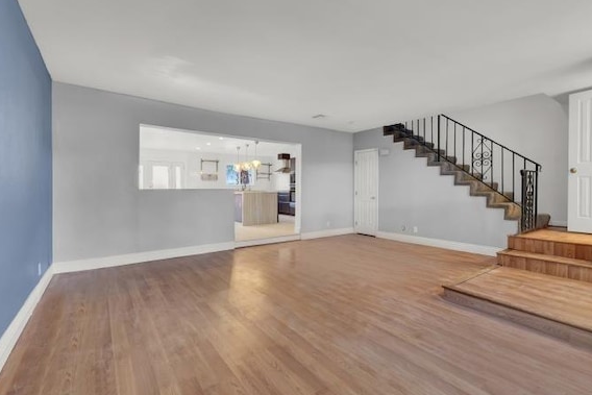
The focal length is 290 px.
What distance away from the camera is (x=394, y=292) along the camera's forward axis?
132 inches

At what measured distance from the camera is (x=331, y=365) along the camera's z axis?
2.00 meters

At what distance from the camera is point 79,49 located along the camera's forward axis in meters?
3.15

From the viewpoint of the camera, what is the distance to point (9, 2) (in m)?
2.20

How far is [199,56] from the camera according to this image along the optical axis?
3233mm

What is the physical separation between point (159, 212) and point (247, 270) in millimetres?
1867

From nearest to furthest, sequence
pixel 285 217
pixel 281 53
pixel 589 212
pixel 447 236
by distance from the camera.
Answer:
pixel 281 53, pixel 589 212, pixel 447 236, pixel 285 217

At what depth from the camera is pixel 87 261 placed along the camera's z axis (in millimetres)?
4390

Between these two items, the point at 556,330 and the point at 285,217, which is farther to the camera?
the point at 285,217

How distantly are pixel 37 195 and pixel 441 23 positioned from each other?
4303 mm

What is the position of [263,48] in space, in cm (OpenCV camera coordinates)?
(-33, -152, 300)

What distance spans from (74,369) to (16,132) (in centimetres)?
185

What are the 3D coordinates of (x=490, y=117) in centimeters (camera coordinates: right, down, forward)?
(425, -175, 617)

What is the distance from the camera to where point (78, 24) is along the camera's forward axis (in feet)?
8.77

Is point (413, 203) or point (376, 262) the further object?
point (413, 203)

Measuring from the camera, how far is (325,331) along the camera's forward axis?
2464mm

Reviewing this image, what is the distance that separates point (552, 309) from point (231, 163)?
470 inches

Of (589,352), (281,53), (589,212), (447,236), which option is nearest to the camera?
(589,352)

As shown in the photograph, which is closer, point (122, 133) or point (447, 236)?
point (122, 133)

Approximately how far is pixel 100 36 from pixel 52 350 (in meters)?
2.71

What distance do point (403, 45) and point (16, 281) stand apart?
13.1 ft

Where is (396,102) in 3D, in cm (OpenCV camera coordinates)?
(170, -159, 482)

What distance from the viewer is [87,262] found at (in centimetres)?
439
